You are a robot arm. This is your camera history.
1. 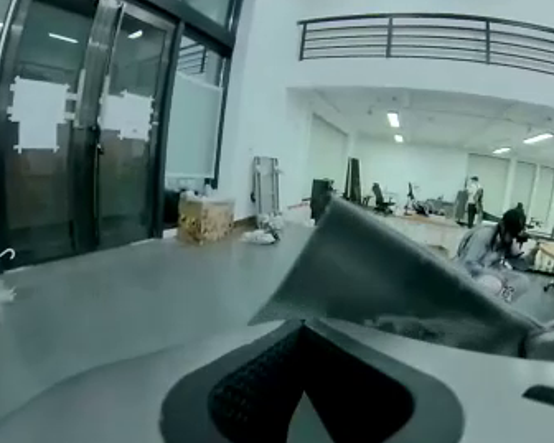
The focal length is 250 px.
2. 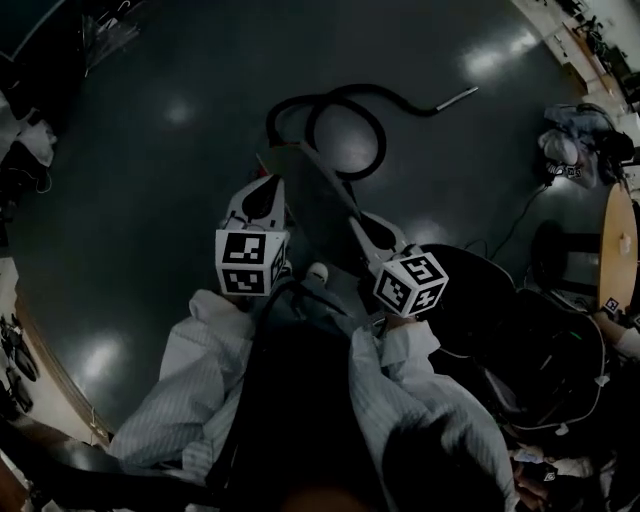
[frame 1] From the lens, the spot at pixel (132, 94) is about 7 ft away.
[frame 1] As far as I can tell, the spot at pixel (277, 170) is 12 ft from the camera.
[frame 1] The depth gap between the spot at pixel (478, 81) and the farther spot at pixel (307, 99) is 6 ft.
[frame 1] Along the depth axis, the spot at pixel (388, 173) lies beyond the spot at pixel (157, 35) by 15 ft.
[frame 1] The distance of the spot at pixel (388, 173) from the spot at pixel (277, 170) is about 14 ft.
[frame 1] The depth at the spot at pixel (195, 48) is 8 ft.
